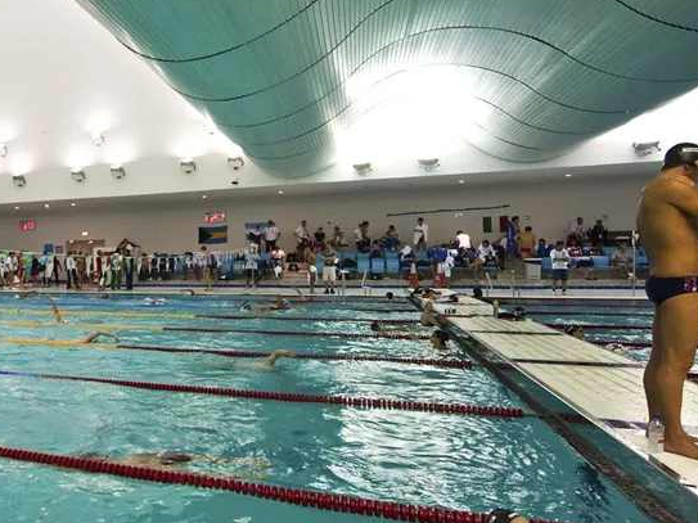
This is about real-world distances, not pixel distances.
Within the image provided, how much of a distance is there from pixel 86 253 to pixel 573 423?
19.5 m

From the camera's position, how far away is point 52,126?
1743 cm

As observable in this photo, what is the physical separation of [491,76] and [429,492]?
7633 millimetres

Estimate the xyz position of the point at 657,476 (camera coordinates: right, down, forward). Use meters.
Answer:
(1.15, 0.80, 2.33)

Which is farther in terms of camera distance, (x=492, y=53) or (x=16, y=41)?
(x=16, y=41)

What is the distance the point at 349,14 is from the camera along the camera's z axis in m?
6.01

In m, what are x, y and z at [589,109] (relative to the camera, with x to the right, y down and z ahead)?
(3.75, -2.40, 9.31)

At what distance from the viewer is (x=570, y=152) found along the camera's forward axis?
13.8 m

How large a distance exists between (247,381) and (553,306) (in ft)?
22.9

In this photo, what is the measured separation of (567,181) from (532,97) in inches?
314

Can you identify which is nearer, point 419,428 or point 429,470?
point 429,470

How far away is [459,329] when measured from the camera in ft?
21.2

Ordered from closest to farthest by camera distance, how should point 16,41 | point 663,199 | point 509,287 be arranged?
point 663,199, point 509,287, point 16,41

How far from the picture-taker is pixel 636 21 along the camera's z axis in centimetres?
605

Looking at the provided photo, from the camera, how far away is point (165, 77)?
682 centimetres

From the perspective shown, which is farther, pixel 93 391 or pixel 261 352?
pixel 261 352

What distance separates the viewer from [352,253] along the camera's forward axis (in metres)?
16.1

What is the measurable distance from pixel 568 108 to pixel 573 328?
4589 millimetres

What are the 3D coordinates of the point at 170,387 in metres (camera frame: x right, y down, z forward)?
(-1.41, 0.99, 4.47)

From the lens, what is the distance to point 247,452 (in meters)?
3.12

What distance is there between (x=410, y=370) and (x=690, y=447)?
2.99m

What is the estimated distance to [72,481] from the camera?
106 inches

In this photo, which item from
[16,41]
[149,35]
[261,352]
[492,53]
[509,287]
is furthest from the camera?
[16,41]
